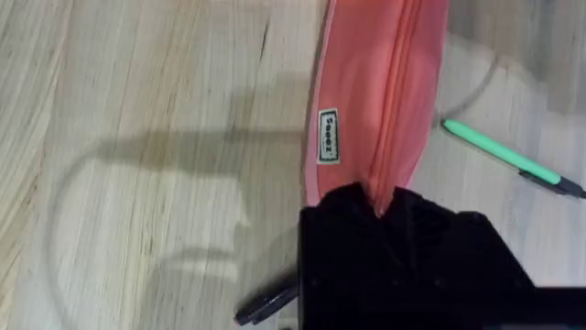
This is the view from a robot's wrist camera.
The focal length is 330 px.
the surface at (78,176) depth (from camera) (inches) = 9
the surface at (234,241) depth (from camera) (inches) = 10
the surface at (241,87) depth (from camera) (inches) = 10
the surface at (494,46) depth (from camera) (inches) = 11
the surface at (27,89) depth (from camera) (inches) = 9
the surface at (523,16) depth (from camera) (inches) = 12
